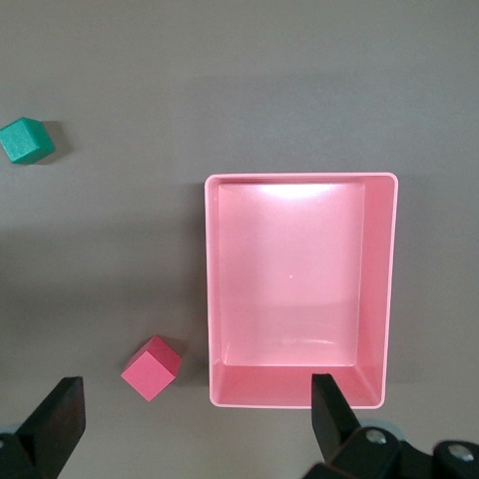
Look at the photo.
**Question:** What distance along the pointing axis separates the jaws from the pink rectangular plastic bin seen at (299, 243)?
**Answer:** 42.8 cm

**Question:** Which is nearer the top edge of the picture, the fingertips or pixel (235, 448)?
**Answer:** the fingertips

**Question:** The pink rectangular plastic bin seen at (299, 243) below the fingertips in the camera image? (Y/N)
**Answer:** N

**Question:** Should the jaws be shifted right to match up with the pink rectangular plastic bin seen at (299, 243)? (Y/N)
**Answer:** Y

